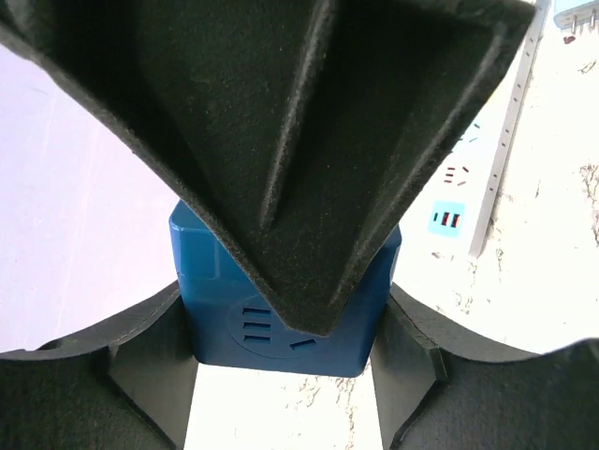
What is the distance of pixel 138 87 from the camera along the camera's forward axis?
0.063 meters

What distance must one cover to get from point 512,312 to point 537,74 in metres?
0.220

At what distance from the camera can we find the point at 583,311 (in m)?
0.284

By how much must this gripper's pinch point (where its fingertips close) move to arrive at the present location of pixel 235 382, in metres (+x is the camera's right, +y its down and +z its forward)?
(-0.105, 0.237, 0.460)

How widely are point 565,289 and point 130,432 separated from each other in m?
0.337

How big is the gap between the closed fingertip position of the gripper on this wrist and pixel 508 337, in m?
0.266

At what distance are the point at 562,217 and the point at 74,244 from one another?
0.648m

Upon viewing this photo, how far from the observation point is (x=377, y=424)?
73 millimetres

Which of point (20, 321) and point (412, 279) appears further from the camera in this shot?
point (20, 321)

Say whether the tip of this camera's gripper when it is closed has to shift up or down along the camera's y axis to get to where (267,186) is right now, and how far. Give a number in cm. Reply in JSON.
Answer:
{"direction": "up", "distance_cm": 2.7}

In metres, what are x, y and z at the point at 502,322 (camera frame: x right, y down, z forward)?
(0.179, 0.084, 0.326)

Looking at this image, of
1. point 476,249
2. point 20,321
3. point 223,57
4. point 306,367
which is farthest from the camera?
point 20,321

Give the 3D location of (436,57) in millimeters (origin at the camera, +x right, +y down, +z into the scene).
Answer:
(22, -28, 59)

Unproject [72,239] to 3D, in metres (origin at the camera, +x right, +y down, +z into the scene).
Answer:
(-0.368, 0.016, 0.581)

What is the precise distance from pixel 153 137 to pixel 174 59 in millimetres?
14

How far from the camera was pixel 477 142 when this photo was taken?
0.337 m

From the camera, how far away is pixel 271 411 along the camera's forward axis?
1.750ft

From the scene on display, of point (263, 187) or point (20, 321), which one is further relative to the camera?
point (20, 321)

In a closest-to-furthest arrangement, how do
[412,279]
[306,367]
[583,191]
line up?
[306,367], [583,191], [412,279]

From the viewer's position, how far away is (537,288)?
31.0cm

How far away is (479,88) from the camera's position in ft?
0.192

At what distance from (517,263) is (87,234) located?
607 millimetres

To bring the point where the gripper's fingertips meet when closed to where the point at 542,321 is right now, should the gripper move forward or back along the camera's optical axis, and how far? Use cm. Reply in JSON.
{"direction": "forward", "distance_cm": 15.5}

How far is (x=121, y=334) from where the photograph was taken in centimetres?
8.2

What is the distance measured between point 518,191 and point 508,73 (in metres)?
0.108

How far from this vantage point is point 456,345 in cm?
7.3

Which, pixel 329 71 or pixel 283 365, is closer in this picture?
pixel 329 71
